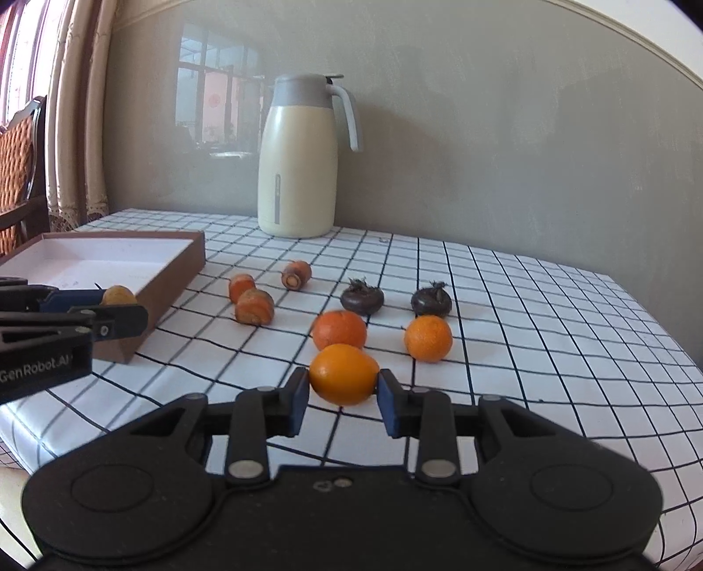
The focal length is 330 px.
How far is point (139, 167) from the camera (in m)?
0.663
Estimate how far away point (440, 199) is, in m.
0.566
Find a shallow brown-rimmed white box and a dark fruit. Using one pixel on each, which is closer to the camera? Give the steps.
Shallow brown-rimmed white box: at (108, 252), depth ≈ 38.7 cm
Dark fruit: at (433, 300), depth ≈ 31.8 cm
Compare the depths: 31.8 < 38.7
Closer to the camera: dark fruit
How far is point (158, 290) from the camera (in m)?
0.277
